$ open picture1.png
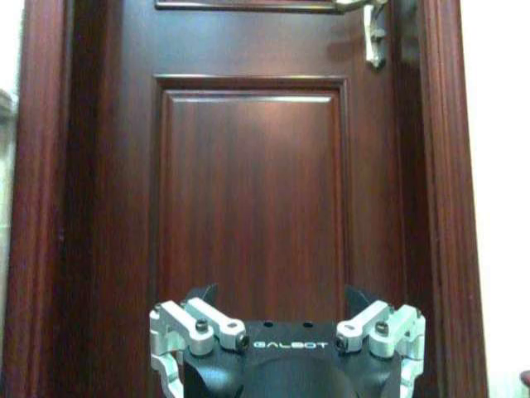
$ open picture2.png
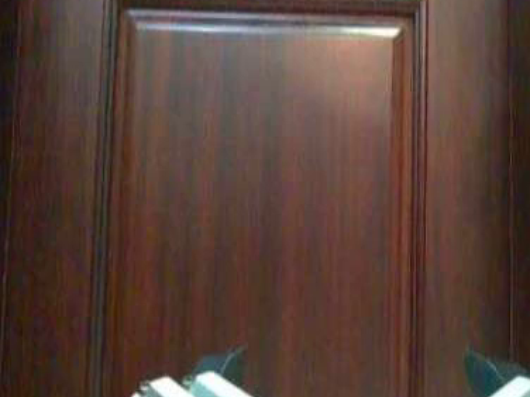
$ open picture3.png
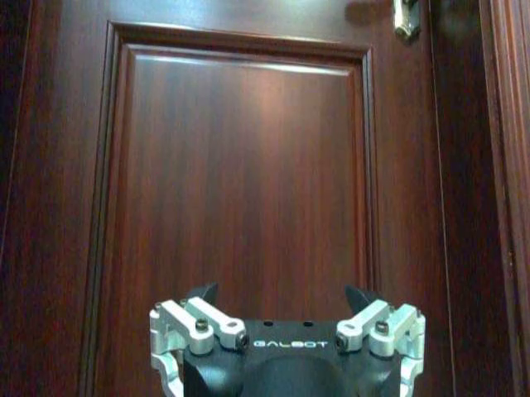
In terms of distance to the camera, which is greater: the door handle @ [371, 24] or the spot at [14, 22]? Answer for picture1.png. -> The door handle @ [371, 24]
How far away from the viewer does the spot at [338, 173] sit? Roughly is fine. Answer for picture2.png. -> 619 mm
